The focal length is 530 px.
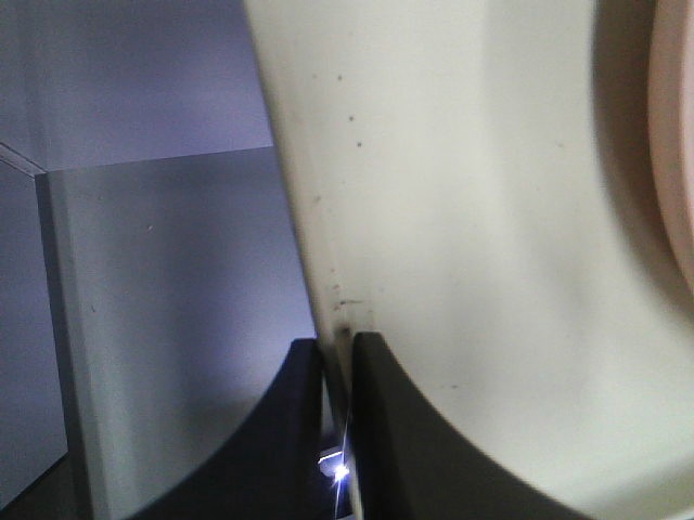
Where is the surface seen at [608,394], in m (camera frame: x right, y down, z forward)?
(0.076, 0.044, 0.149)

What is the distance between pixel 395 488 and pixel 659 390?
0.123m

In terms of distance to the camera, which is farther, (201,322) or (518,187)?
(201,322)

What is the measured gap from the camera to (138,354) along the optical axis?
0.923 m

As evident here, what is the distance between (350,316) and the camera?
0.429ft

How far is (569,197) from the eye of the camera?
0.140 meters

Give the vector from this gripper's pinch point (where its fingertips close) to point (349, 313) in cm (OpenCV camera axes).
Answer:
(0.4, -1.1, 1.0)

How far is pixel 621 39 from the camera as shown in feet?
0.452

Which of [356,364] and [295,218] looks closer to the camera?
[356,364]

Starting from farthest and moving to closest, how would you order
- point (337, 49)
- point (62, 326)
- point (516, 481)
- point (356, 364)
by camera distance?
point (62, 326), point (337, 49), point (356, 364), point (516, 481)

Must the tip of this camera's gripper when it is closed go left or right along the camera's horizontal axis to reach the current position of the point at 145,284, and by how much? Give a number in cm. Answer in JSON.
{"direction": "left", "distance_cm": 32.2}

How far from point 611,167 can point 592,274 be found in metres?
0.029

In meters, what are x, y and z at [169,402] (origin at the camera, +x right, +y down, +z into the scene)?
(-0.280, 0.288, 0.929)

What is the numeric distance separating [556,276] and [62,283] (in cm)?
93.9

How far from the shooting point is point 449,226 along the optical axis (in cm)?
13.3

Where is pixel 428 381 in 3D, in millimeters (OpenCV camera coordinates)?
(25, 37, 137)

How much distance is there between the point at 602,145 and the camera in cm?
14.0

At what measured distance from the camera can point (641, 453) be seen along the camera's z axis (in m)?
0.154

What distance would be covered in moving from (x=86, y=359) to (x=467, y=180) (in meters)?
0.929

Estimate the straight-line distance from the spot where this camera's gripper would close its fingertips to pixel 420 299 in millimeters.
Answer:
29

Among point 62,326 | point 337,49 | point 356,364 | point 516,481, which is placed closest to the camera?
point 516,481

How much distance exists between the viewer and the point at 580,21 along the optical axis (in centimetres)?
13.5

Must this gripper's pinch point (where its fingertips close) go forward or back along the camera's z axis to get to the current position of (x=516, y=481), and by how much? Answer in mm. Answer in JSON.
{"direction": "back", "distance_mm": 53}

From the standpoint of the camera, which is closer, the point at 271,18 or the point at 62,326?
the point at 271,18

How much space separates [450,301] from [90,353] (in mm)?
913

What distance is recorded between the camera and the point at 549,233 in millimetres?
140
